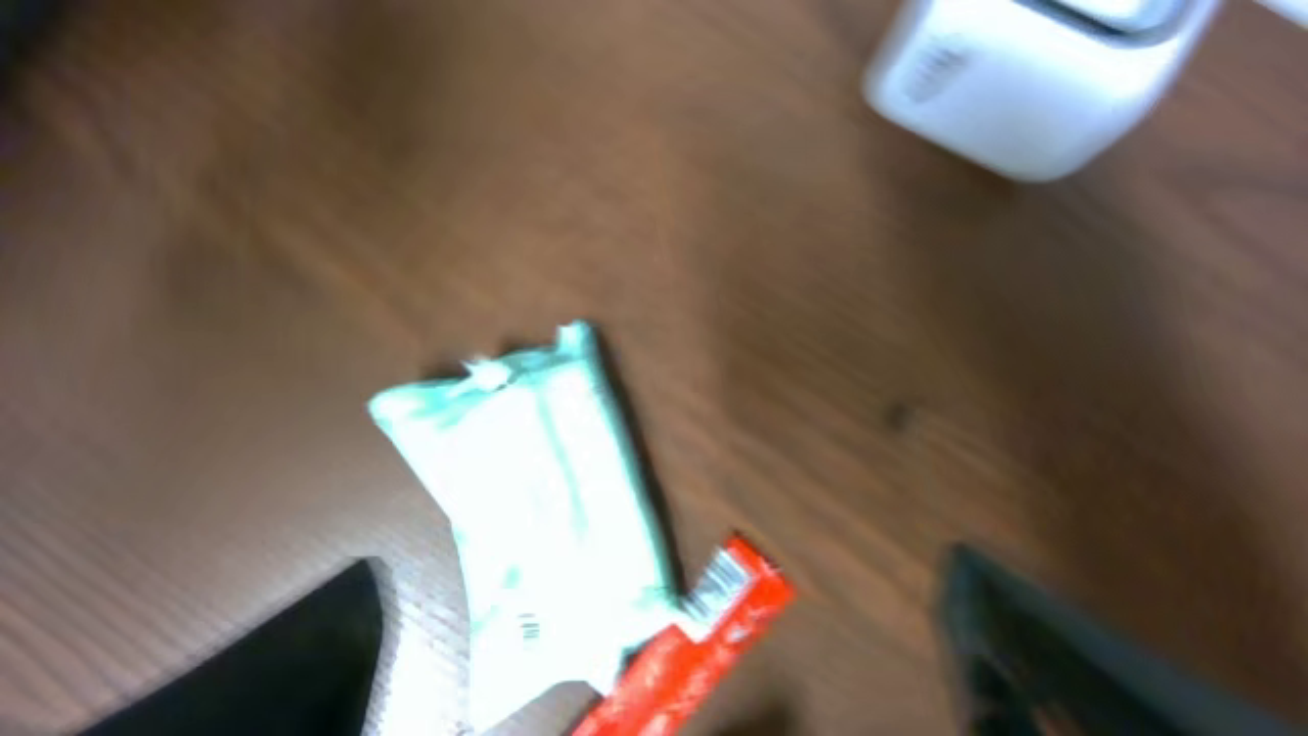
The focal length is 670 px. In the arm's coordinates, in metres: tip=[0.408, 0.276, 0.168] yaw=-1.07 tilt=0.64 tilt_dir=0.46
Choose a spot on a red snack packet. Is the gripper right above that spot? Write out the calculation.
Red snack packet: at (742, 593)
Where the gripper would land: (634, 545)
Gap right in the picture ≈ 0.043 m
Gap up in the picture ≈ -0.019 m
Picture right, in the arm's axes = (cos(yaw), sin(yaw)) = (cos(-1.07), sin(-1.07)) = (0.480, -0.877)
Picture up, in the arm's axes = (-sin(yaw), cos(yaw)) = (0.877, 0.480)
Move = gap right · picture right + gap up · picture up = 0.043 · (0.480, -0.877) + (-0.019) · (0.877, 0.480) = (0.004, -0.047) m
Goal = tip + move = (0.408, 0.276) + (0.004, -0.047) = (0.412, 0.229) m
Length of the move = √(0.004² + (-0.047)²) = 0.047 m
Lined up (within 0.02 m)? 0.047 ≥ 0.02, so no
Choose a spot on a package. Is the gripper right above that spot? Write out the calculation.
Package: at (511, 440)
Where the gripper would land: (634, 545)
Gap right in the picture ≈ -0.045 m
Gap up in the picture ≈ 0.037 m
Picture right, in the arm's axes = (cos(yaw), sin(yaw)) = (cos(-1.07), sin(-1.07)) = (0.480, -0.877)
Picture up, in the arm's axes = (-sin(yaw), cos(yaw)) = (0.877, 0.480)
Move = gap right · picture right + gap up · picture up = -0.045 · (0.480, -0.877) + 0.037 · (0.877, 0.480) = (0.011, 0.057) m
Goal = tip + move = (0.408, 0.276) + (0.011, 0.057) = (0.419, 0.333) m
Length of the move = √(0.011² + 0.057²) = 0.058 m
Lined up (within 0.02 m)? 0.058 ≥ 0.02, so no
